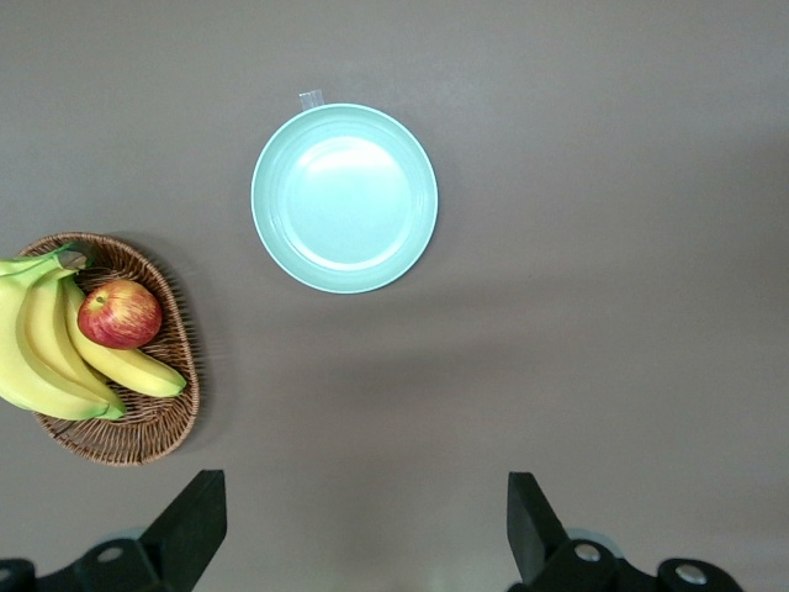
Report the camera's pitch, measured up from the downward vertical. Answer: 12°.
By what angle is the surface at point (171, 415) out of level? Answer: 27°.
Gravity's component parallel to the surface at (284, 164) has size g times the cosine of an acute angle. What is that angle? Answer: 69°.
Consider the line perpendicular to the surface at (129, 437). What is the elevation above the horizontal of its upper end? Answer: 64°.
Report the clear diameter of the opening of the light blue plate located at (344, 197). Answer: 18.5 cm.
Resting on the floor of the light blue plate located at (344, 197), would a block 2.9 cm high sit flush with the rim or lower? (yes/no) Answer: No.
